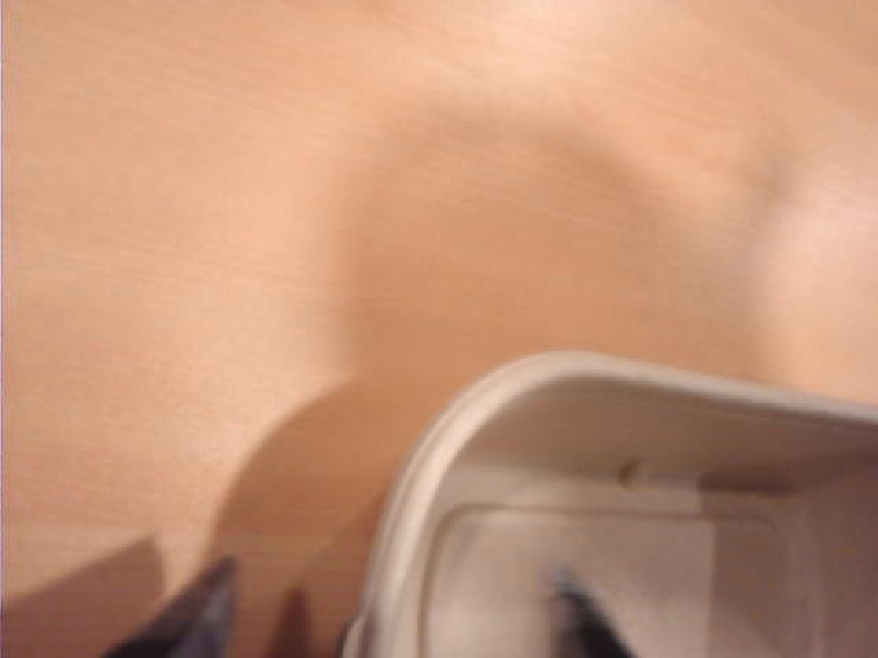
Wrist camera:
What about the tray at x=604, y=550, within 8 inches of the jaw tips? Yep.
